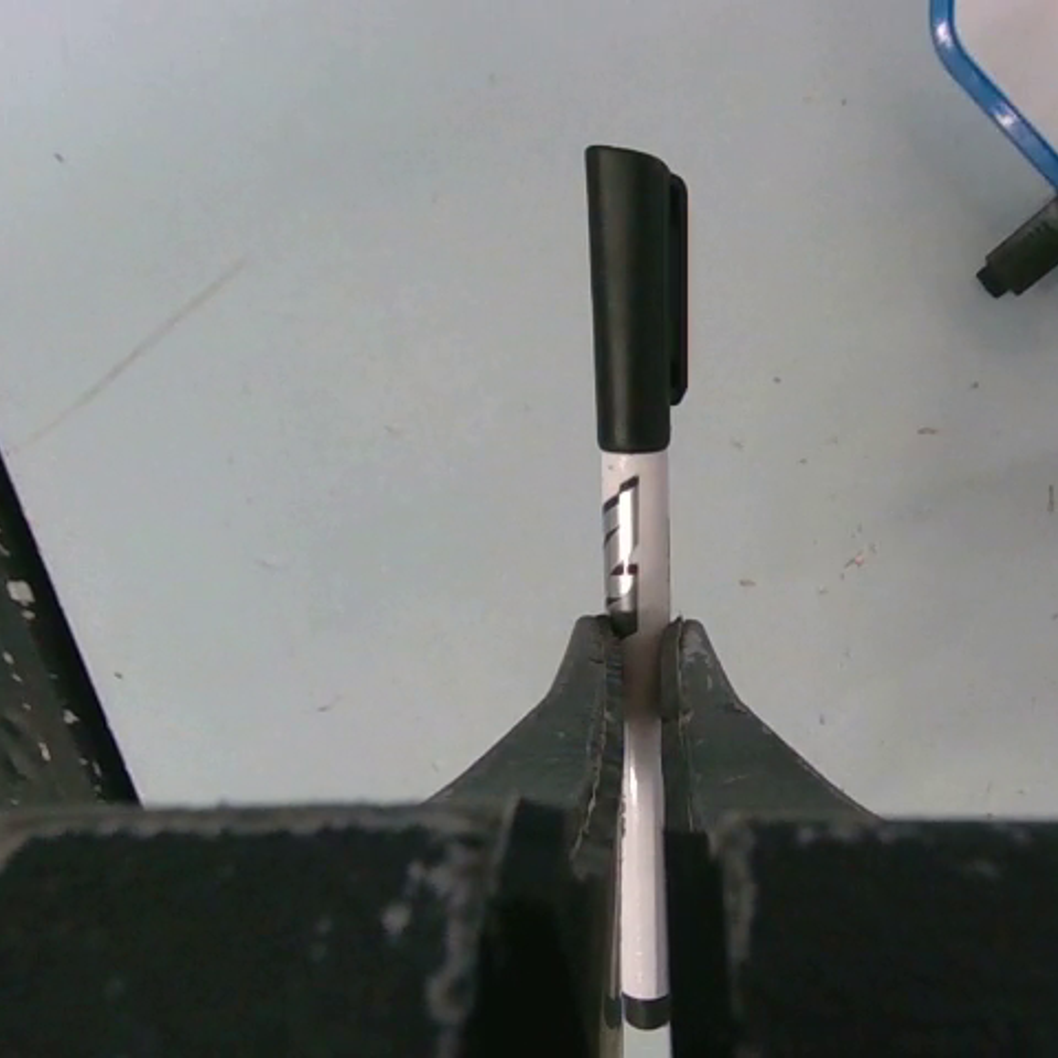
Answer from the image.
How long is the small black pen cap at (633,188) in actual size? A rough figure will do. 4 centimeters
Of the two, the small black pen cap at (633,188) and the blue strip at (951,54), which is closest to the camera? The small black pen cap
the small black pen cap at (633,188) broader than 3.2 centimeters No
